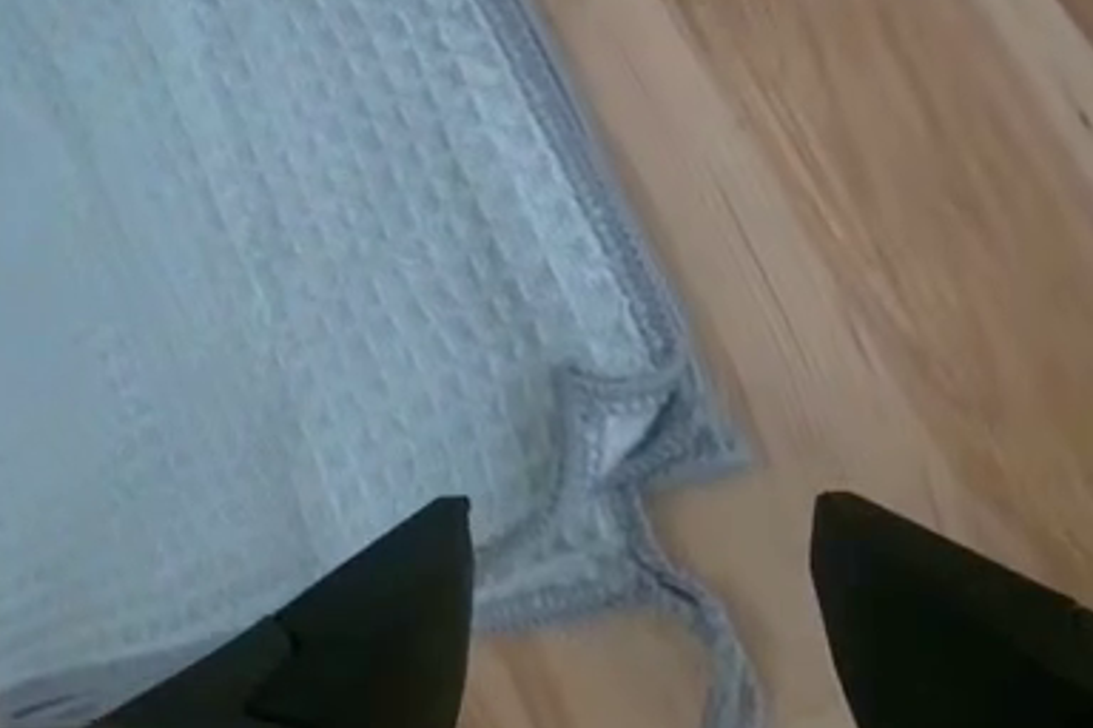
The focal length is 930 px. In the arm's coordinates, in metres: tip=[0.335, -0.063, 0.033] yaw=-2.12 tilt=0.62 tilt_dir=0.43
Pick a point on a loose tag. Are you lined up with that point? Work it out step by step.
Loose tag: at (724, 678)
Going straight down, the gripper lands at: (743, 496)
Error right in the image ≈ -0.004 m
Error up in the image ≈ -0.028 m
Image right, in the arm's axes = (cos(yaw), sin(yaw)) = (cos(-2.12), sin(-2.12)) = (-0.522, -0.853)
Image up, in the arm's axes = (-sin(yaw), cos(yaw)) = (0.853, -0.522)
Move = error right × image right + error up × image up = -0.004 × (-0.522, -0.853) + (-0.028) × (0.853, -0.522) = (-0.022, 0.018) m
Goal = tip + move = (0.335, -0.063) + (-0.022, 0.018) = (0.313, -0.045) m
Distance to move = √((-0.022)² + 0.018²) = 0.028 m
Lined up (within 0.02 m)? 0.028 ≥ 0.02, so no
